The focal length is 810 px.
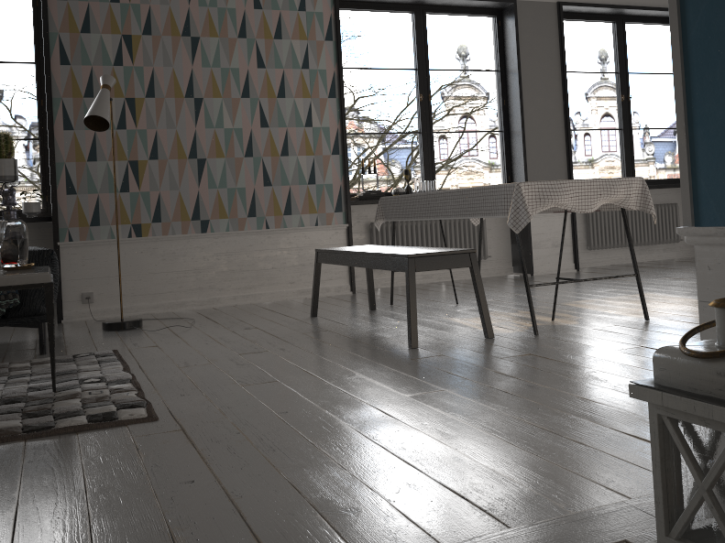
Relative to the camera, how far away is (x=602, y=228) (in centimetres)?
811

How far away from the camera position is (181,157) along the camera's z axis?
21.1 ft

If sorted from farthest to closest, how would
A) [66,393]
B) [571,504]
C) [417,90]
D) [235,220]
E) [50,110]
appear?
[417,90] → [235,220] → [50,110] → [66,393] → [571,504]

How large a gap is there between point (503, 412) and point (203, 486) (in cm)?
101

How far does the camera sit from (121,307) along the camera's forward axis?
5563 millimetres

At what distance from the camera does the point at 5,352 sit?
477cm

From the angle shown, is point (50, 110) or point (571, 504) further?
point (50, 110)

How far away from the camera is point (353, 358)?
151 inches

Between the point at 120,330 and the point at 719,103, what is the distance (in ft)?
14.8

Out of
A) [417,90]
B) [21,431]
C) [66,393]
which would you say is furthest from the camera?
[417,90]

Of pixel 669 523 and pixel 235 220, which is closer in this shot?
pixel 669 523

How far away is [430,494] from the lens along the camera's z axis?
1.96m

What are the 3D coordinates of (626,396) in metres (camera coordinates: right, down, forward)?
(0.89, 0.42, 2.76)

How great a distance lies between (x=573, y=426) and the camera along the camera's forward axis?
2.44 m

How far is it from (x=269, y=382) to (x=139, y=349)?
4.68 ft

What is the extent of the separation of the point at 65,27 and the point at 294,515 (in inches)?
207

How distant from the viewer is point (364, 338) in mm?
4427

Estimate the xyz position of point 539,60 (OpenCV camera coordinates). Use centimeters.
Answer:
(170, -202, 757)

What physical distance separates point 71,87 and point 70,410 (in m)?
3.81

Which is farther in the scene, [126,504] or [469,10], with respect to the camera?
[469,10]

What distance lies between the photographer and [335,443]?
244 cm

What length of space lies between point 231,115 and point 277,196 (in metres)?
0.76

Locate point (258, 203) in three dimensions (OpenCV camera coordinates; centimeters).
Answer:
(-85, -56, 667)
